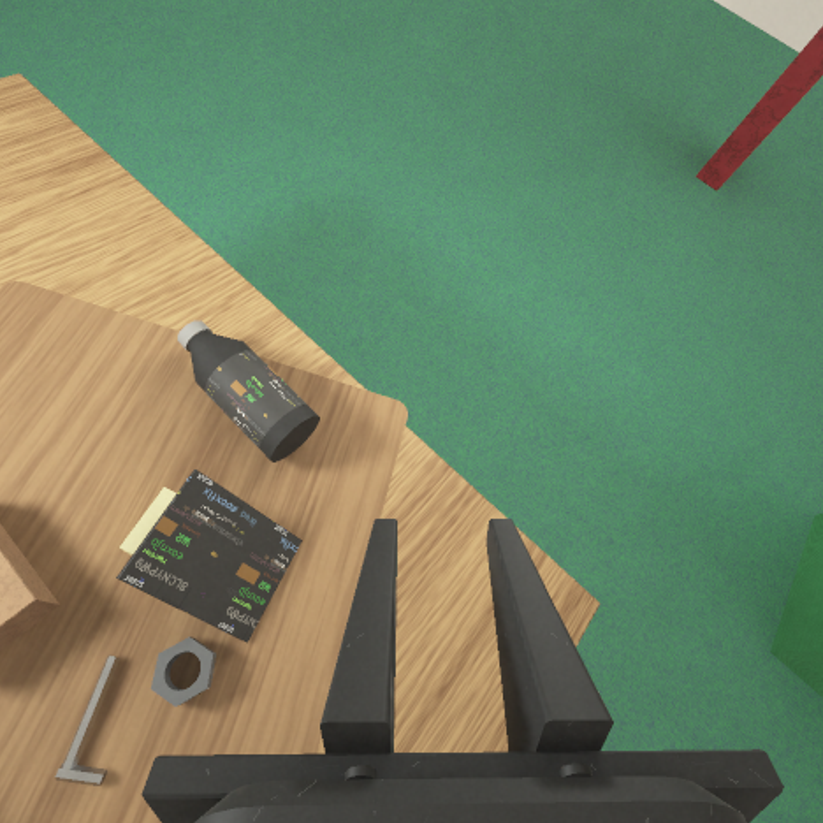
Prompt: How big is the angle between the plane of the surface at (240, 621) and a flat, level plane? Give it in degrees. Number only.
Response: 35

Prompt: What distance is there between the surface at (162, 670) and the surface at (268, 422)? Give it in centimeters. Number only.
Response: 20

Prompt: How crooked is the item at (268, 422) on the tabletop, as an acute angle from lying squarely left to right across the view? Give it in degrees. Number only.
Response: 42

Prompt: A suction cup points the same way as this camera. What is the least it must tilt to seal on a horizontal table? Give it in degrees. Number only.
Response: 28

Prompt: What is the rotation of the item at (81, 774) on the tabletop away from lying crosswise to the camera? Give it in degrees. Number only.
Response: 81

